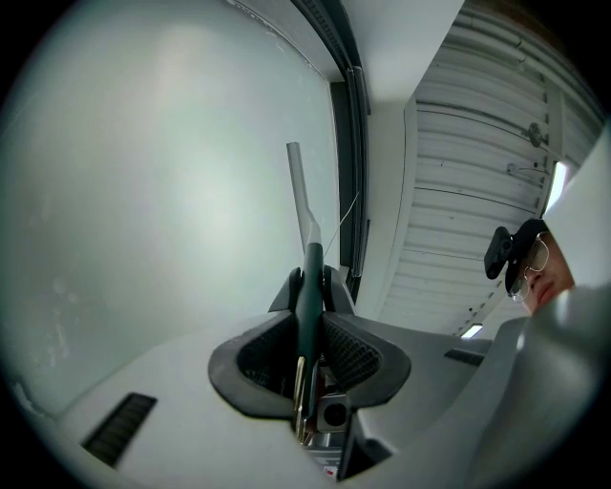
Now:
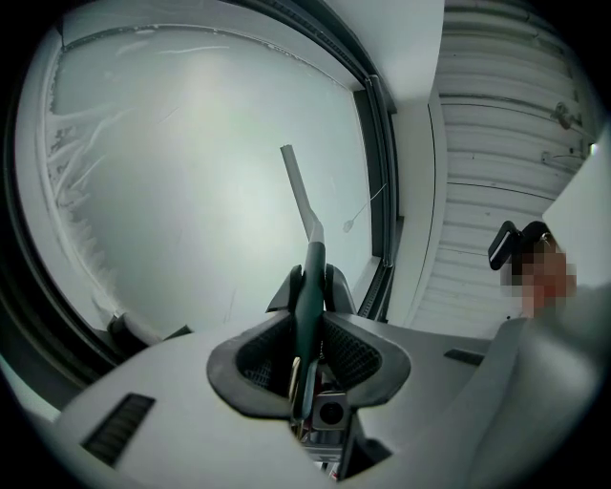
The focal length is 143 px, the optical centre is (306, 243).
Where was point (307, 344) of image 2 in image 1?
on the gripper
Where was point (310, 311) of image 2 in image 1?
on the gripper
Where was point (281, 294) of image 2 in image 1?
on the gripper
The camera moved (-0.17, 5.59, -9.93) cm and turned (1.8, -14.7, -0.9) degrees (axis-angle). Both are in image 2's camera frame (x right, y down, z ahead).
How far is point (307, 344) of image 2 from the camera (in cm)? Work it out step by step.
Same point in image 1: it moves with the camera, so can't triangulate
Depth by eye: about 8.3 cm
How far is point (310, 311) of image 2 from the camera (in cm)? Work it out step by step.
Same point in image 1: it moves with the camera, so can't triangulate
Depth by eye: about 9.7 cm
